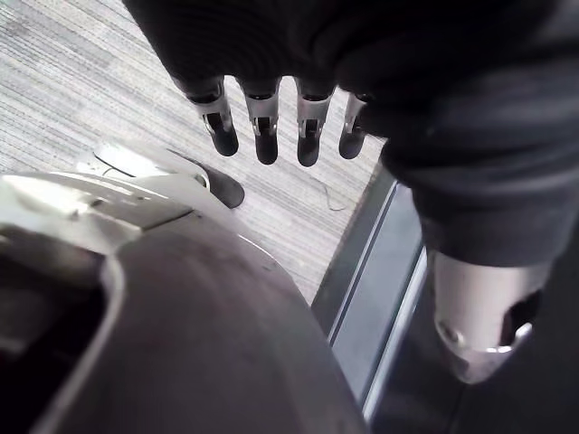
* **the grey striped carpet floor at 109,81 vs the point at 40,199 nearer camera:** point at 40,199
* **estimated 3D distance, the point at 314,123 to the grey striped carpet floor at 109,81 (centimetres):** 55.2
* **the point at 177,34 observed depth (centimetres):** 7.5
* **the point at 175,328 camera range (centimetres):** 8.3
* **distant one of the point at 5,267, the point at 307,364:** point at 307,364
